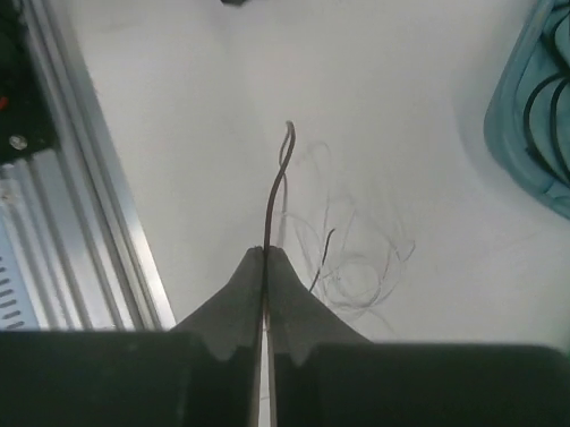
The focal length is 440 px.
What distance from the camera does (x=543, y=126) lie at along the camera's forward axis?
466 millimetres

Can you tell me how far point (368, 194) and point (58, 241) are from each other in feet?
1.033

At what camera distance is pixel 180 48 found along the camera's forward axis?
1.451ft

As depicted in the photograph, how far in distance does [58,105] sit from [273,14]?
0.777 ft

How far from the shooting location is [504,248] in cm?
46.7

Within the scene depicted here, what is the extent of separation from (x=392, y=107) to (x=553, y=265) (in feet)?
0.778

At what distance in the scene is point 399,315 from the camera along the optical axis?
455 millimetres

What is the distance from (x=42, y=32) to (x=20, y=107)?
8.0cm

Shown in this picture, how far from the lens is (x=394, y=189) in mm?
458

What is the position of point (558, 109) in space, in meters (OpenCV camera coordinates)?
(0.282, -0.108, 0.464)

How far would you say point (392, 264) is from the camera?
1.495ft

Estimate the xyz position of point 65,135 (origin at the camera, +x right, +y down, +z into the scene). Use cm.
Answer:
(-22.0, -7.8, 43.0)

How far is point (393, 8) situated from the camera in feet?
1.519

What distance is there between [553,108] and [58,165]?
0.505 metres

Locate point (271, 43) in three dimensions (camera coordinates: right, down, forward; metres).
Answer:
(-0.014, -0.174, 0.450)

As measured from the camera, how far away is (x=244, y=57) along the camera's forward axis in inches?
17.62

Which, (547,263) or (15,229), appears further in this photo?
(547,263)

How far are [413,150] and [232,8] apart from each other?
0.772 ft

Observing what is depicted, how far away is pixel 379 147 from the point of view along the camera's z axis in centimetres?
45.7

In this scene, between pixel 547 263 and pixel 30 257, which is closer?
pixel 30 257
